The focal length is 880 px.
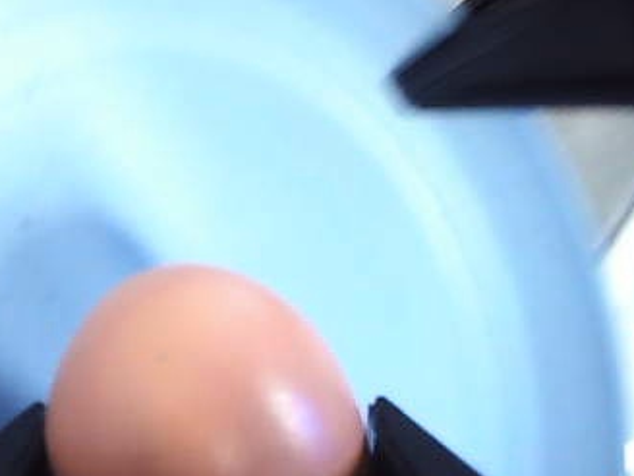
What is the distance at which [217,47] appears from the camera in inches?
8.23

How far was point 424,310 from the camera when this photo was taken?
23.1 cm

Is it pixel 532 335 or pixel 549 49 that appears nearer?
pixel 549 49

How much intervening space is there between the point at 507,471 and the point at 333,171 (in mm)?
86

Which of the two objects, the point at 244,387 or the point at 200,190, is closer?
the point at 244,387

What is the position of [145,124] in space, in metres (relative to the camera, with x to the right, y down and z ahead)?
(-0.040, -0.027, 0.202)

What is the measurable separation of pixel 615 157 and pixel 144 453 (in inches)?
12.89

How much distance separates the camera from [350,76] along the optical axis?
0.740 ft

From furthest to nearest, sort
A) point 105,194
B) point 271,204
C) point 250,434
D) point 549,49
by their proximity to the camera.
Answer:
1. point 271,204
2. point 105,194
3. point 549,49
4. point 250,434

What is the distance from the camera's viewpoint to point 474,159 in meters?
0.24

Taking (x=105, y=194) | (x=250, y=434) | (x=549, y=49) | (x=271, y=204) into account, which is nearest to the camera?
(x=250, y=434)

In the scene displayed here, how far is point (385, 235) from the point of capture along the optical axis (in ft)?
0.76

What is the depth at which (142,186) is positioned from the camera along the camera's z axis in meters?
0.20

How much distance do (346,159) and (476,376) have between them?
6.4 cm

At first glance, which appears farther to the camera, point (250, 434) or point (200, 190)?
point (200, 190)

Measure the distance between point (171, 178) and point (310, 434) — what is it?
113 mm

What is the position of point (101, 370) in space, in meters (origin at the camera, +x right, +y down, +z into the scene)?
(-0.026, 0.016, 0.106)

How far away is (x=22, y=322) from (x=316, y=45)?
9.9 centimetres

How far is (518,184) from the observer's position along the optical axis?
0.777 feet

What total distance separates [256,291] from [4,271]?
0.09 meters

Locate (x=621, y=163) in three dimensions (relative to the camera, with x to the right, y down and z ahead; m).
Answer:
(0.127, -0.032, 0.386)

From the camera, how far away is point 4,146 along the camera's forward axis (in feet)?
0.61

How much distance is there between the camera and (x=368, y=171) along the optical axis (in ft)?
0.75
